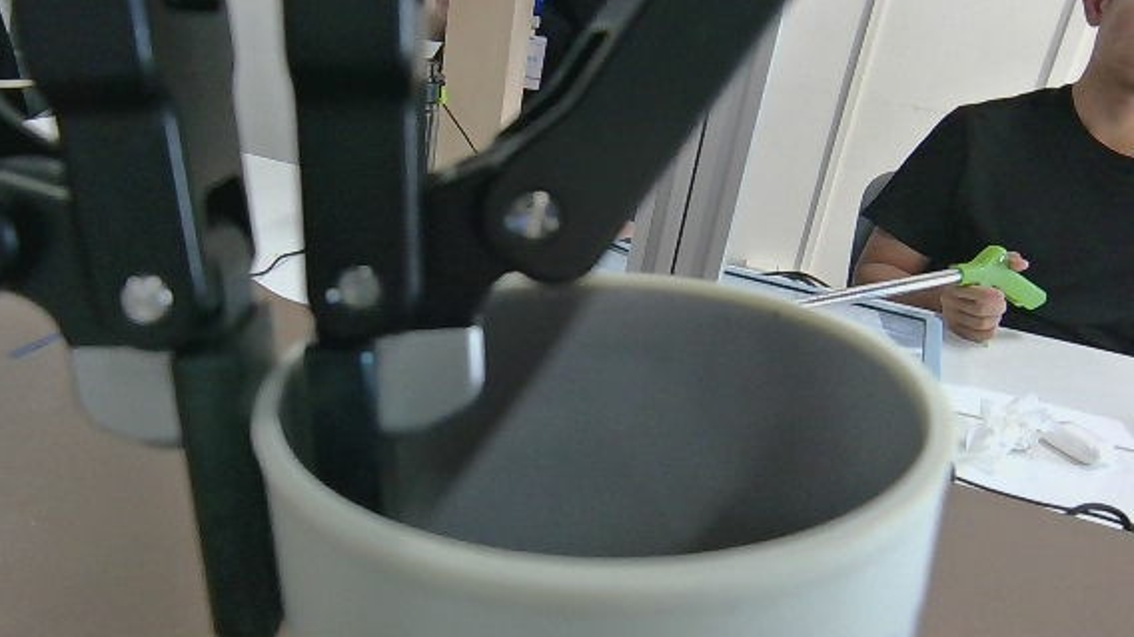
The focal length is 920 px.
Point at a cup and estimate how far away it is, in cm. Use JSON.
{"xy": [625, 608], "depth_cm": 8.5}
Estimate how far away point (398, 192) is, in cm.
9.5
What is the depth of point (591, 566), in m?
0.086
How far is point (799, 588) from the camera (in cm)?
8.8
